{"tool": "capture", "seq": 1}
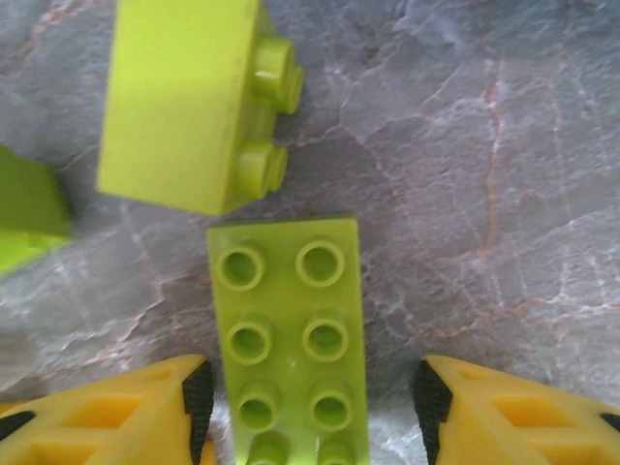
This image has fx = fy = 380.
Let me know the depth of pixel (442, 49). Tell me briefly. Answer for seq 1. Close to 3.1 inches.
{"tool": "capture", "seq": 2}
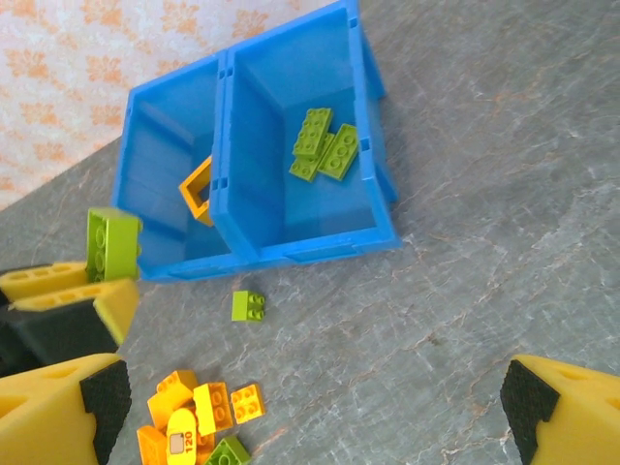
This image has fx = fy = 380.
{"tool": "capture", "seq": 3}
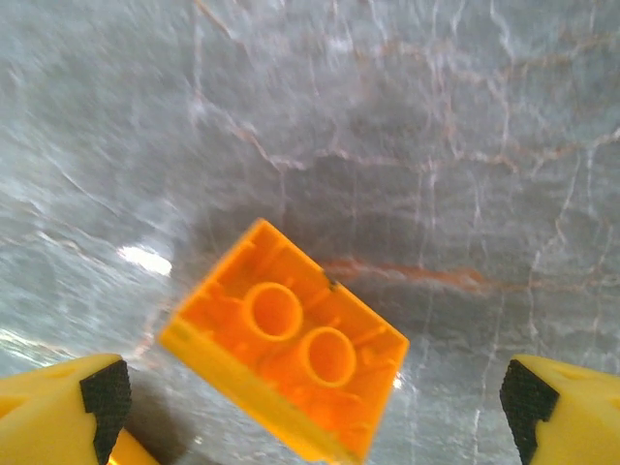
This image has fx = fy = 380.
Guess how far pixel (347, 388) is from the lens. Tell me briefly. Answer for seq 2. Roughly 14.6 inches from the viewpoint.
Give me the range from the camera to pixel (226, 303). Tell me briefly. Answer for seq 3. 3.3 inches, roughly.
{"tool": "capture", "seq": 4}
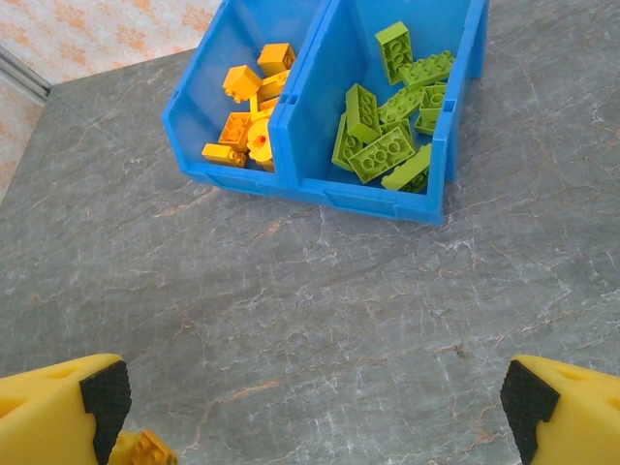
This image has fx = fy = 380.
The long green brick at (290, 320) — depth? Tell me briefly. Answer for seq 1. The camera is 3.2 inches from the long green brick at (290, 320).
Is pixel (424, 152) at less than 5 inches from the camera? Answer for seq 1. Yes.
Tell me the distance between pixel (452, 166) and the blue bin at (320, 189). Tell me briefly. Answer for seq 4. roughly 5.1 inches
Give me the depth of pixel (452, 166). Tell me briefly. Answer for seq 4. The depth is 14.1 inches.
